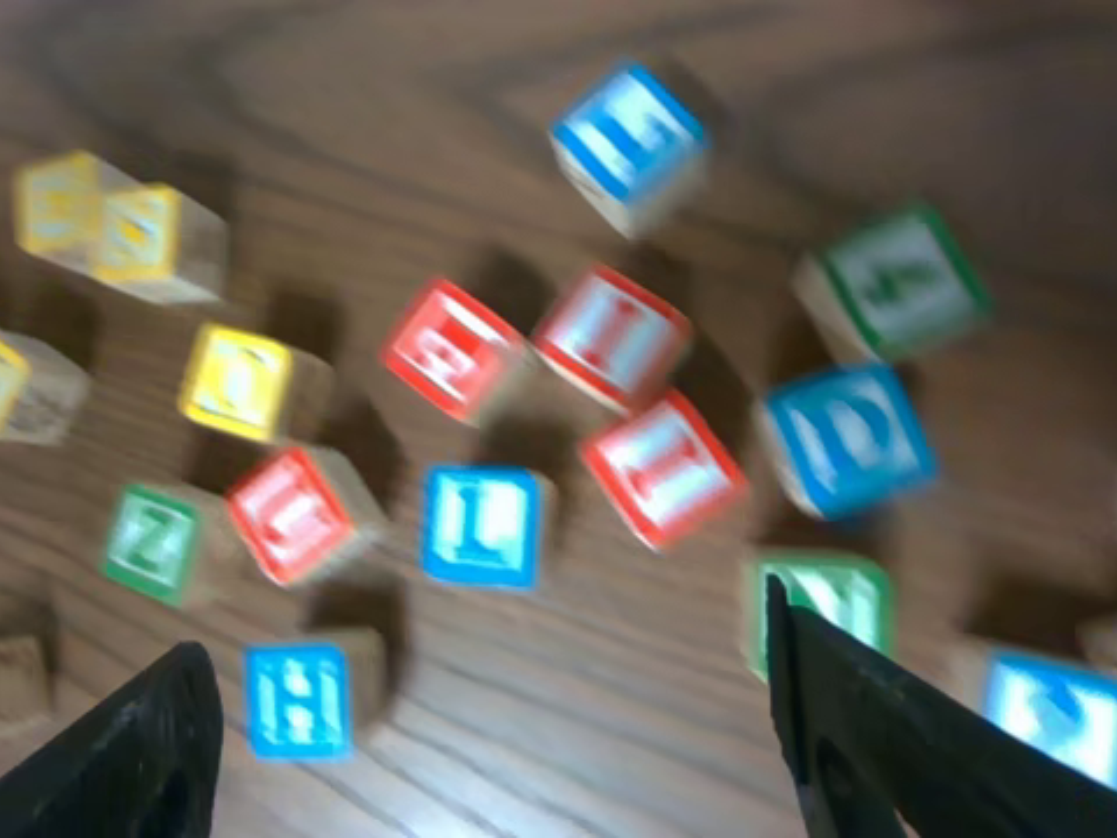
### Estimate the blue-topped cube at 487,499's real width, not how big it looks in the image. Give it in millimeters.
32

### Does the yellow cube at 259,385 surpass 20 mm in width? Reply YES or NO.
YES

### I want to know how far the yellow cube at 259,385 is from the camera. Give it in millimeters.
228

